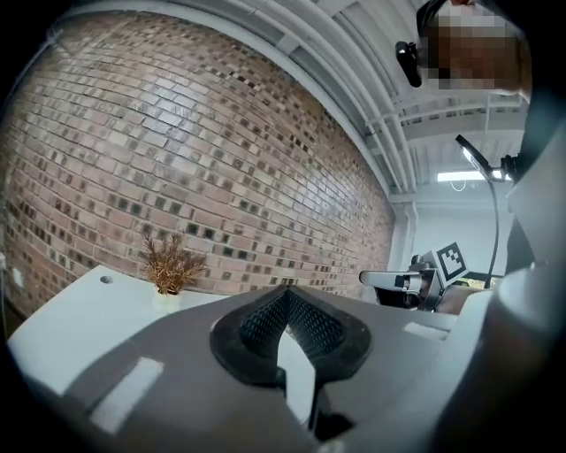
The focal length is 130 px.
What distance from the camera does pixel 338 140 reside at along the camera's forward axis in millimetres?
1101

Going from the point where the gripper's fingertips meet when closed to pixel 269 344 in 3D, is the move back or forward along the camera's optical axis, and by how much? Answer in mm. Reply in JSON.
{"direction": "back", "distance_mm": 35}

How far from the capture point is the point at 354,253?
1356mm

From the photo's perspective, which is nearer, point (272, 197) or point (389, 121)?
point (272, 197)

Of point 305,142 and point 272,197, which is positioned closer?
point 272,197

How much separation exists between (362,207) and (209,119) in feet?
5.238

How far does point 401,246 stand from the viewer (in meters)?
2.329

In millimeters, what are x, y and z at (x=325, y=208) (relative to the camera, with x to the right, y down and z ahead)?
(316, -118, 1008)

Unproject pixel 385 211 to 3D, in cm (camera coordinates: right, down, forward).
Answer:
(180.1, -22.2, 204.9)

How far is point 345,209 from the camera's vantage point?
1189 mm

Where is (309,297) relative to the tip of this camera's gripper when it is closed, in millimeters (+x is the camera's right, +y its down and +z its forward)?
(9, -3, -27)

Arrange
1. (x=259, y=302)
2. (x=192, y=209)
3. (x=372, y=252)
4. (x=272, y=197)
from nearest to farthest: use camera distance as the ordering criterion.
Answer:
(x=259, y=302) → (x=192, y=209) → (x=272, y=197) → (x=372, y=252)

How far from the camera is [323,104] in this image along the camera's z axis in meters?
0.959

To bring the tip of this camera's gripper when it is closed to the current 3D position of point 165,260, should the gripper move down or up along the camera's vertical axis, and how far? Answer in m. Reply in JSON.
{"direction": "down", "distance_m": 0.054}

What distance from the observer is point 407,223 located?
2323mm

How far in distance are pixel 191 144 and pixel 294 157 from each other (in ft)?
1.952

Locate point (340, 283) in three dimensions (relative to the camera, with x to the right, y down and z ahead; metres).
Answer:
(0.578, 0.617, 1.237)

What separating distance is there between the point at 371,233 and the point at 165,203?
2.109m

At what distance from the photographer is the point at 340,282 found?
122.5 centimetres

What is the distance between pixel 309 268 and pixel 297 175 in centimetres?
66.3

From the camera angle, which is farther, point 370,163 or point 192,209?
point 370,163

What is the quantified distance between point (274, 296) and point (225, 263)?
23.88 inches

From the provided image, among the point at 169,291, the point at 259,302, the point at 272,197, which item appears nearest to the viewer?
the point at 259,302

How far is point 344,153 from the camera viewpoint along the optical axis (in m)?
1.164

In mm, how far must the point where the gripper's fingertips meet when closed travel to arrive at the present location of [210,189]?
591

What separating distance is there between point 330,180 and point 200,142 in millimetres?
934

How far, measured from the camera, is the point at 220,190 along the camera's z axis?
0.575 metres
